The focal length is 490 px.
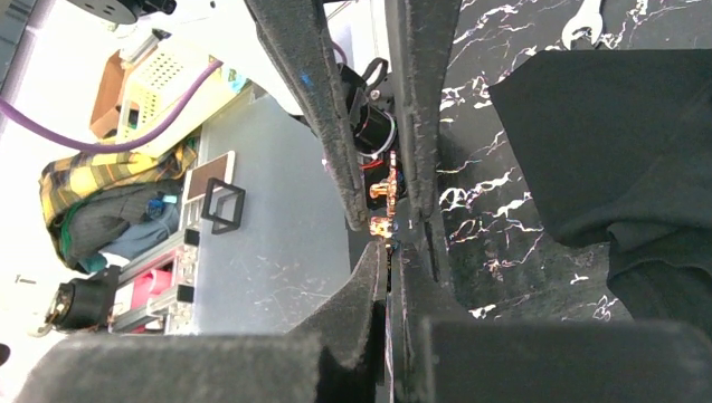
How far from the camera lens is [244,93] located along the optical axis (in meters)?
0.995

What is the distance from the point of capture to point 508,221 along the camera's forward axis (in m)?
0.489

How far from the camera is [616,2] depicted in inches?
18.57

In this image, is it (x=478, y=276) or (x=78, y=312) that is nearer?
(x=478, y=276)

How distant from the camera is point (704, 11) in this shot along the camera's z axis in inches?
16.02

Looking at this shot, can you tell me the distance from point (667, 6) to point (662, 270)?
0.851 ft

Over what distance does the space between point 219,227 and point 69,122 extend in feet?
6.001

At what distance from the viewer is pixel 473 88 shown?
57.6 centimetres

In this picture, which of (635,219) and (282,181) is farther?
(282,181)

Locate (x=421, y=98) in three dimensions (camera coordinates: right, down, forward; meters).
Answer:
(0.017, -0.026, 0.121)

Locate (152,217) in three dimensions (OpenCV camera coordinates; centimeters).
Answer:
(-43.4, 3.3, 108.2)

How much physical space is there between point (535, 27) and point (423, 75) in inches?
19.27

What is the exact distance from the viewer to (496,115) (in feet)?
1.764

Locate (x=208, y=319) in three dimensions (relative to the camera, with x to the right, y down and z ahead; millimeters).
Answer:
(-242, 195, 831)

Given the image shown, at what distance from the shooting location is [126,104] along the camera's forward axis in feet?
3.654

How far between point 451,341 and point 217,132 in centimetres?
104.6

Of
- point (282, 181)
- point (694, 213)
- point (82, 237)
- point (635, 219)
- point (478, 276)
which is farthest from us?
point (82, 237)

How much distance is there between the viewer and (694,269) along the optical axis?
0.345 m

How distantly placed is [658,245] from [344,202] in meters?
0.333

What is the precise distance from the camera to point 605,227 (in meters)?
0.398

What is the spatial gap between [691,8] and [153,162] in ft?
3.259

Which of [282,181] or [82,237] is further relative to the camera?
[82,237]

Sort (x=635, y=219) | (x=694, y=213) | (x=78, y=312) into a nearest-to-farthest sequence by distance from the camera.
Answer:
1. (x=694, y=213)
2. (x=635, y=219)
3. (x=78, y=312)
